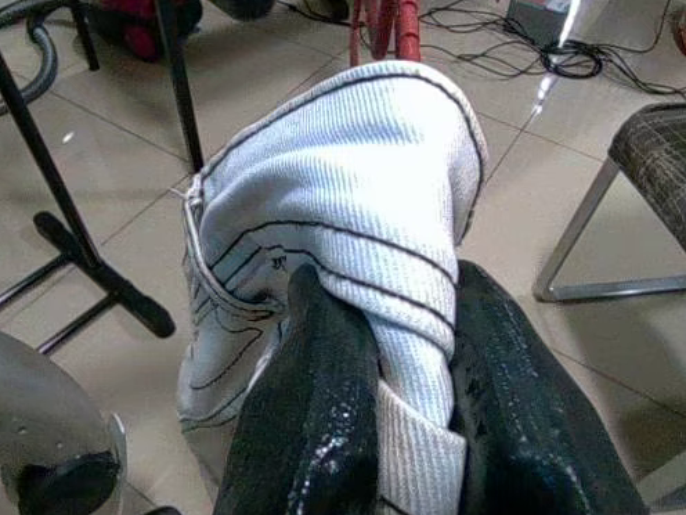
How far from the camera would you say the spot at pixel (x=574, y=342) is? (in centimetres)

97.4 centimetres

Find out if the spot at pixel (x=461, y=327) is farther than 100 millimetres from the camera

no

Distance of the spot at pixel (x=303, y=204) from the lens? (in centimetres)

8.0 centimetres

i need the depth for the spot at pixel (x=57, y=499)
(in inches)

18.9 inches

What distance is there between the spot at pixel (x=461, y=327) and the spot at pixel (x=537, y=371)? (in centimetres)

1.1 centimetres

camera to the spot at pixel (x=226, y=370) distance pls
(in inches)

5.7 inches

